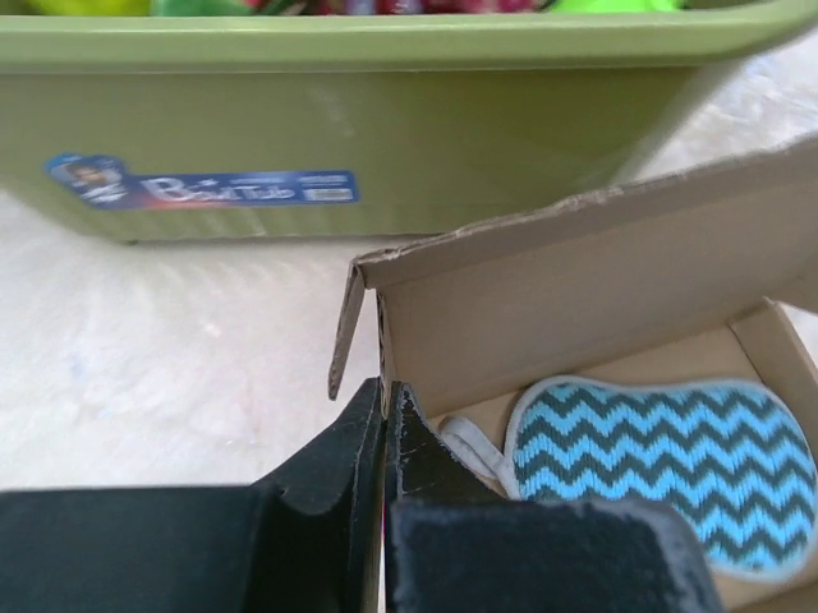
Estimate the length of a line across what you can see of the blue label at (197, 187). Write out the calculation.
Physical span ≈ 12.1 cm
Edges: (54, 179), (358, 198)
Span in the image = √((358 − 54)² + (198 − 179)²) = 305 px
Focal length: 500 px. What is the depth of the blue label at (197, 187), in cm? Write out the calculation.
Depth = focal length × physical span / span in the image = 500 × 12.1 / 305 = 19.8 cm
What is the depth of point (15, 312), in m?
0.272
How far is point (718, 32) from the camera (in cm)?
13.0
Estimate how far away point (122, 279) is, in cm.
28.0
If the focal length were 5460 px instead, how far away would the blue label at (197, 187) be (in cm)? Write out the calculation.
Depth = focal length × physical span / span in the image = 5460 × 12.1 / 305 = 216.6 cm
